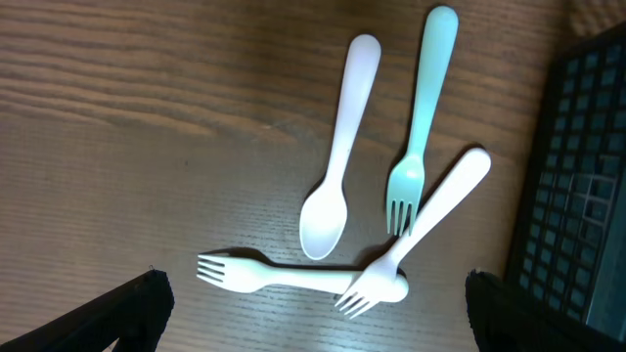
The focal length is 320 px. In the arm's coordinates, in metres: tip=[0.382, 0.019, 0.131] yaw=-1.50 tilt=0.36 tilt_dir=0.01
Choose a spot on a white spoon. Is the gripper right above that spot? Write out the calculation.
White spoon: pixel (325, 208)
Spot straight below the gripper: (309, 205)
Gap right in the image ~ 0.012 m
Gap up in the image ~ -0.003 m
Image right, in the arm's axes = (cos(yaw), sin(yaw)) = (cos(-1.50), sin(-1.50)) = (0.071, -0.997)
Image up, in the arm's axes = (-sin(yaw), cos(yaw)) = (0.997, 0.071)
Move = gap right * image right + gap up * image up = 0.012 * (0.071, -0.997) + (-0.003) * (0.997, 0.071) = (-0.002, -0.012) m
New position = tip + move = (0.382, 0.019) + (-0.002, -0.012) = (0.380, 0.007) m
Distance to move = sqrt((-0.002)**2 + (-0.012)**2) = 0.012 m
Lined up (within 0.02 m)? 0.012 < 0.02, so yes
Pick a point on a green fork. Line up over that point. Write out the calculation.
Green fork: pixel (405, 185)
Spot straight below the gripper: (309, 205)
Gap right in the image ~ 0.069 m
Gap up in the image ~ 0.014 m
Image right, in the arm's axes = (cos(yaw), sin(yaw)) = (cos(-1.50), sin(-1.50)) = (0.071, -0.997)
Image up, in the arm's axes = (-sin(yaw), cos(yaw)) = (0.997, 0.071)
Move = gap right * image right + gap up * image up = 0.069 * (0.071, -0.997) + 0.014 * (0.997, 0.071) = (0.019, -0.068) m
New position = tip + move = (0.382, 0.019) + (0.019, -0.068) = (0.401, -0.049) m
Distance to move = sqrt(0.019**2 + (-0.068)**2) = 0.071 m
Already lined up (within 0.02 m)? 0.071 >= 0.02, so no
